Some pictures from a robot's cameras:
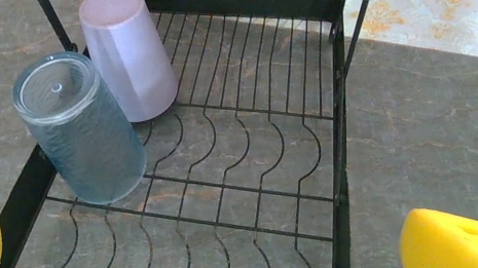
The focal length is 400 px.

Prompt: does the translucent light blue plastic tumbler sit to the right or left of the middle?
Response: Left

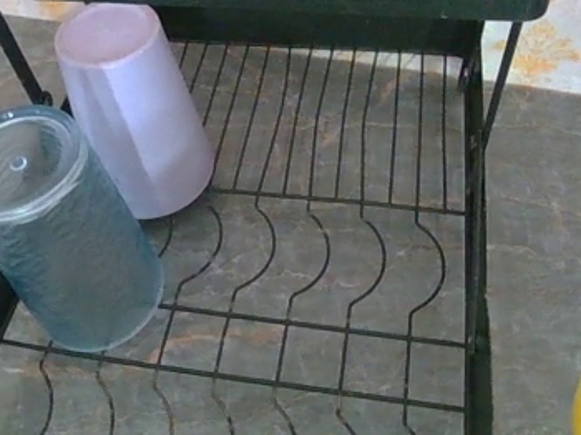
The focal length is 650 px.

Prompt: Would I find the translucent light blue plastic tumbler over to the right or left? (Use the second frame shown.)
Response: Left

